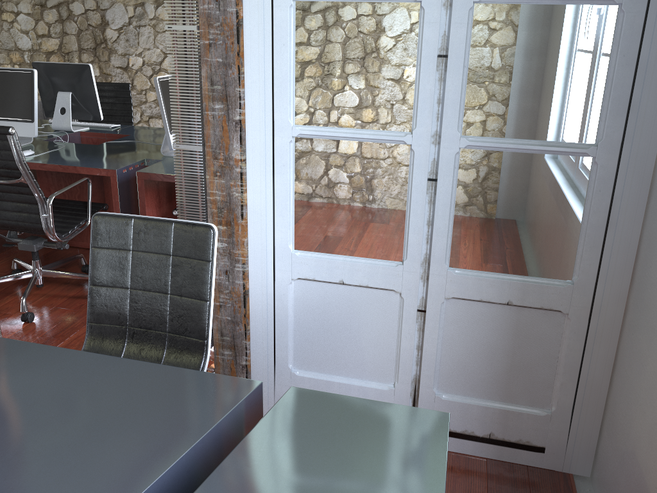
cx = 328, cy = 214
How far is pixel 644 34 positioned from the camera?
5.17 feet

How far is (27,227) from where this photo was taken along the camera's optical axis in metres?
2.96

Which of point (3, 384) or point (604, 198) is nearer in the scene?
point (3, 384)

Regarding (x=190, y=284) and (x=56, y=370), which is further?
(x=190, y=284)

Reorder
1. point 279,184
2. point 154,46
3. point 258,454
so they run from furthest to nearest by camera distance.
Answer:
point 154,46 > point 279,184 > point 258,454

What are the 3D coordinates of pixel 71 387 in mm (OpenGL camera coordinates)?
(-618, -415, -1366)

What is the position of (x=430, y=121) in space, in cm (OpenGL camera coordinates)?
(32, 29, -178)

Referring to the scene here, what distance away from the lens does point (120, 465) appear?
1.13 metres

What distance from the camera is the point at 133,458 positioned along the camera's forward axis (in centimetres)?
115

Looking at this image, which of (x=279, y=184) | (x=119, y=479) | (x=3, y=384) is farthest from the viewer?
(x=279, y=184)

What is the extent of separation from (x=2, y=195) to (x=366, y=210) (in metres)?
2.07

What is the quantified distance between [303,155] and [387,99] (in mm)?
340

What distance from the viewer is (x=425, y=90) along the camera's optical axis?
5.77ft

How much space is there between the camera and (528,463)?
81.2 inches

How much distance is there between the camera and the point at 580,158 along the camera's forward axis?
1.72 metres

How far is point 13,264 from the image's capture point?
11.2 feet

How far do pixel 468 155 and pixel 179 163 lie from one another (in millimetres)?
998

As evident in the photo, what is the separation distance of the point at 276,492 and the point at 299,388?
0.33 metres

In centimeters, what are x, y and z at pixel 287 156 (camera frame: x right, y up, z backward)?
(-14, 20, -193)

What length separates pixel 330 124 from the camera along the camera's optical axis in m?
1.88

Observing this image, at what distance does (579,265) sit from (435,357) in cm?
58

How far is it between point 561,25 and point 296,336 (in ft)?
4.52
